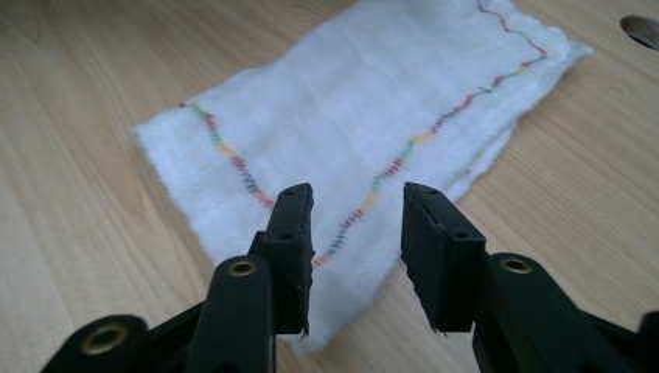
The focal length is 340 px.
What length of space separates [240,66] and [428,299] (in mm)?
182

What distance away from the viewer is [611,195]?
0.621 feet

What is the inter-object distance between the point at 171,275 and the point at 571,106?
26.0 centimetres

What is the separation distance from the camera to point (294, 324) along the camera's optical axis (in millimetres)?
73

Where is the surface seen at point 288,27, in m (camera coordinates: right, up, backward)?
(-0.028, 0.110, -0.234)

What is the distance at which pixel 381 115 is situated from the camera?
198 mm

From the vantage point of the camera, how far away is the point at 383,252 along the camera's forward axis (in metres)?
0.156

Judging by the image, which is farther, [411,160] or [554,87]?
[554,87]

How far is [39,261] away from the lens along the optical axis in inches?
5.44

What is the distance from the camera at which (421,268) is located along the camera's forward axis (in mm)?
83

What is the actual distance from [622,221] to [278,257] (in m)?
0.201

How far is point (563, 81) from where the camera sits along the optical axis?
237 mm

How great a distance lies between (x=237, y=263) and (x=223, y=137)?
4.60 inches

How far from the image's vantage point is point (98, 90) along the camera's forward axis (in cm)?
18.8

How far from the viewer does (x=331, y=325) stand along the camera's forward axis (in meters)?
0.138

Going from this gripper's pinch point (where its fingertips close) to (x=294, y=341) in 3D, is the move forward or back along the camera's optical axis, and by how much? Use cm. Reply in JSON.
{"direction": "forward", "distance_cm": 2.1}

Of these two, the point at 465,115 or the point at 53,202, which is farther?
the point at 465,115

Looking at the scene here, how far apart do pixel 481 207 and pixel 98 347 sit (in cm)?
16.9

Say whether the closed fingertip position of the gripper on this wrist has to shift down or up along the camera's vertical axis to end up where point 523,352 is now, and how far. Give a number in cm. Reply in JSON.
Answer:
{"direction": "down", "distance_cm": 1.9}

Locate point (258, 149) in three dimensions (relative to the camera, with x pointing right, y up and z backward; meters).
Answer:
(-0.036, 0.018, -0.173)

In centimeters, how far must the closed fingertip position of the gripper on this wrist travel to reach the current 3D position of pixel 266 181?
6.6

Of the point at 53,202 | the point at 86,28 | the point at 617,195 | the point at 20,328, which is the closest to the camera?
the point at 20,328

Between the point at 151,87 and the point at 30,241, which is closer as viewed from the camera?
the point at 30,241

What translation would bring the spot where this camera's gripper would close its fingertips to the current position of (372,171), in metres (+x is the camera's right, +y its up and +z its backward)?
(0.014, 0.014, -0.064)

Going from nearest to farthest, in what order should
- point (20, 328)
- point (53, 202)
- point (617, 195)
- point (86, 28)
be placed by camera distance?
point (20, 328) < point (53, 202) < point (617, 195) < point (86, 28)

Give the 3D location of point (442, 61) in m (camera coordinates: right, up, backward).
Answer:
(0.077, 0.085, -0.229)
